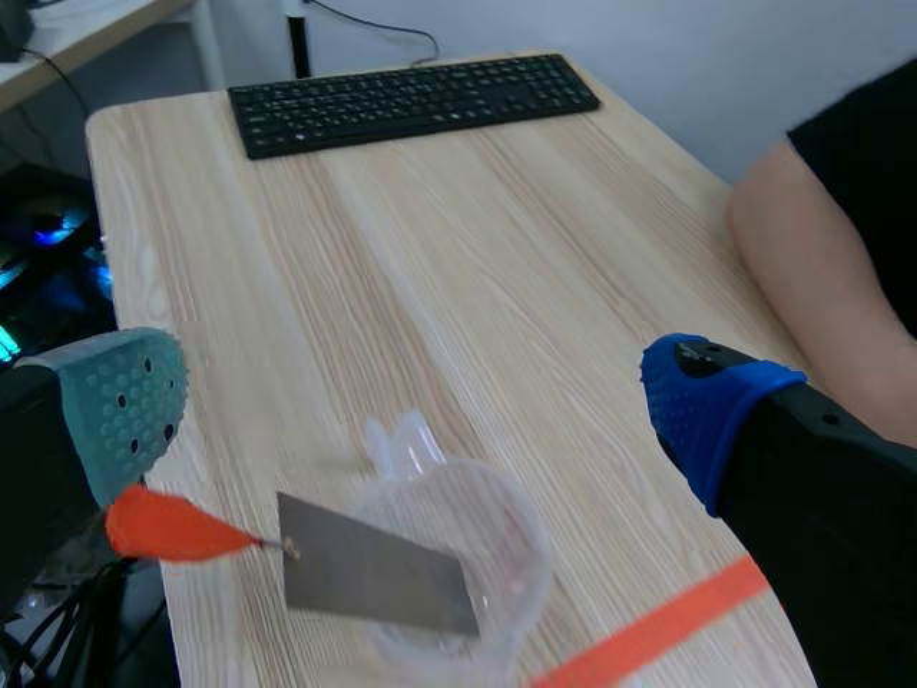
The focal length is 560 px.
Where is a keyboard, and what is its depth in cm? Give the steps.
Location: (416, 98)
Endpoints: (236, 125), (581, 80)
Apparent size = sqrt((581 - 236)**2 + (125 - 80)**2) = 348 px
Physical size ~ 40.7 cm
Distance from the camera = focal length * physical size / apparent size = 560 * 40.7 / 348 = 65.5 cm
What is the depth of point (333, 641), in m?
0.295
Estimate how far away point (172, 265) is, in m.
0.452
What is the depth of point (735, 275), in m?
0.505
